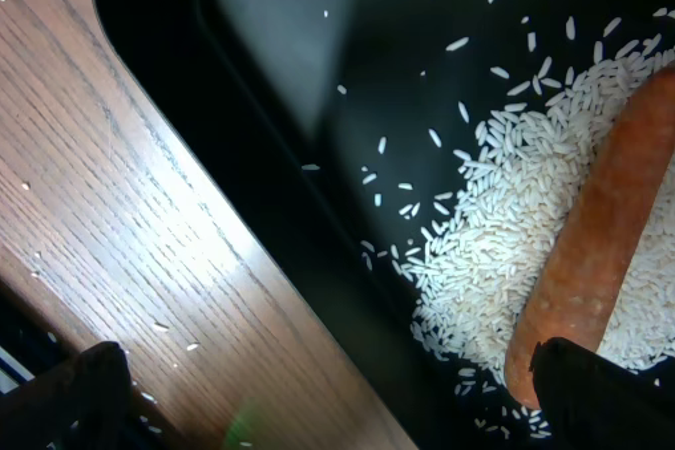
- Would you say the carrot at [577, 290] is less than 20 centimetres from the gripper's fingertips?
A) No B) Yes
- B
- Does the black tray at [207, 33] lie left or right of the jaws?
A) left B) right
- A
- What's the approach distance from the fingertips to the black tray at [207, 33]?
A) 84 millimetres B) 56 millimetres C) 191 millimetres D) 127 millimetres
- A
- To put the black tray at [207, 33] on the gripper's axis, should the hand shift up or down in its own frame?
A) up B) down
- A
